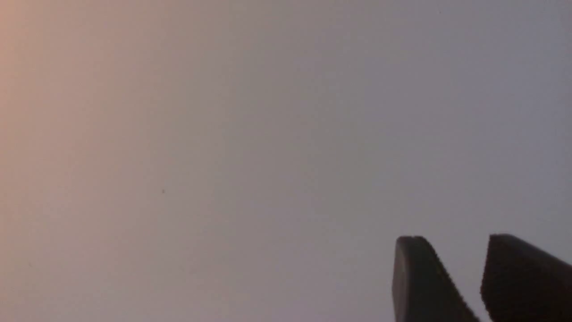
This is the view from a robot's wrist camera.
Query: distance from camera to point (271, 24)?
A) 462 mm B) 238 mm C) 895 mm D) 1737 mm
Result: A)
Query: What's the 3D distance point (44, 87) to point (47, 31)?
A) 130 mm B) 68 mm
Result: B)
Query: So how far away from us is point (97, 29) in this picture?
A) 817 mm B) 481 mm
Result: B)
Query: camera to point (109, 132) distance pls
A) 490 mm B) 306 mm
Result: A)
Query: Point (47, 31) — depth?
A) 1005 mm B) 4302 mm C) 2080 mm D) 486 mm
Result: D)
